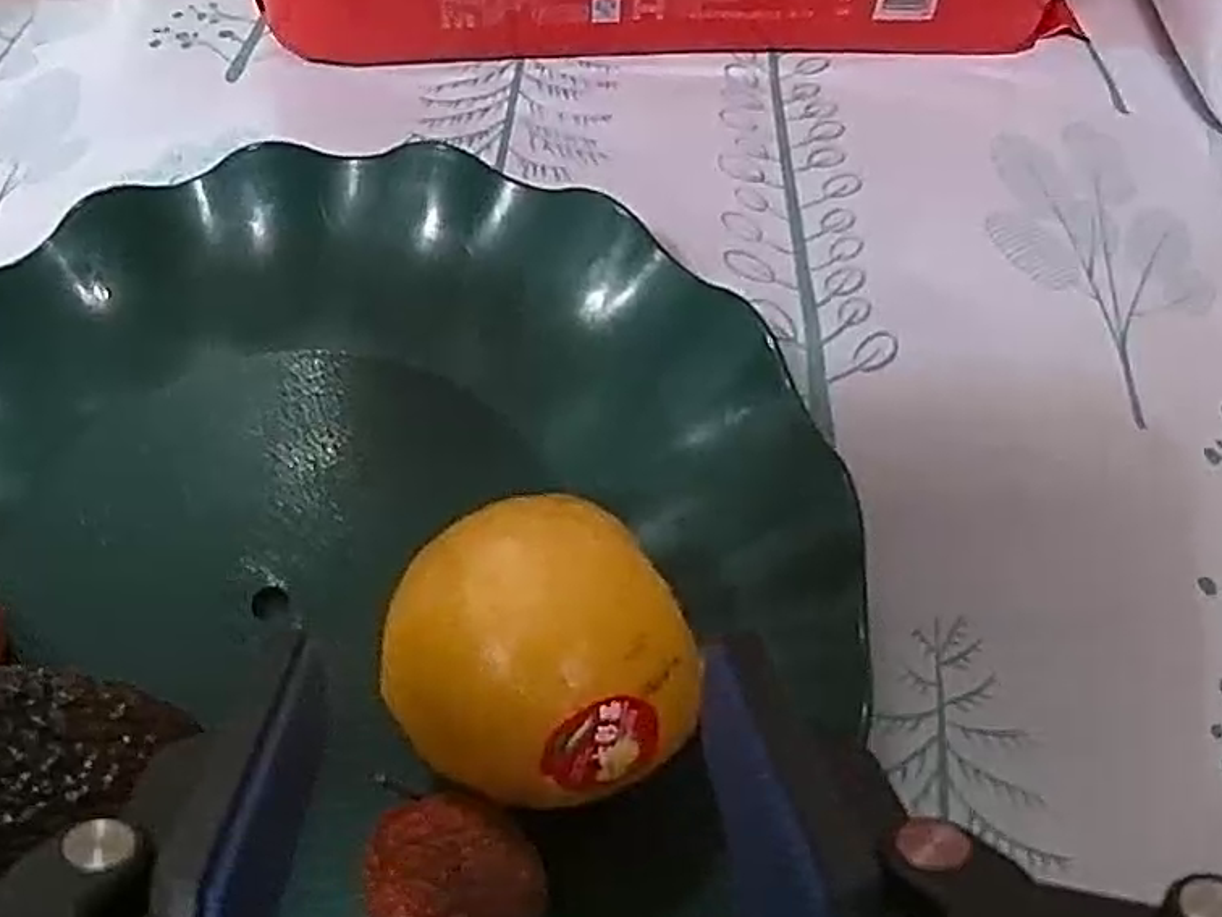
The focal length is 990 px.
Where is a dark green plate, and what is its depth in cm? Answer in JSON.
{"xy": [261, 374], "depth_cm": 23.7}
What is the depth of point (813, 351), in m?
0.238
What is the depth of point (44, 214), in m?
0.288
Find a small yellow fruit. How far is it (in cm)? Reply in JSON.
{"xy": [539, 652], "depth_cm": 14.8}
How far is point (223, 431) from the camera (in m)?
0.228
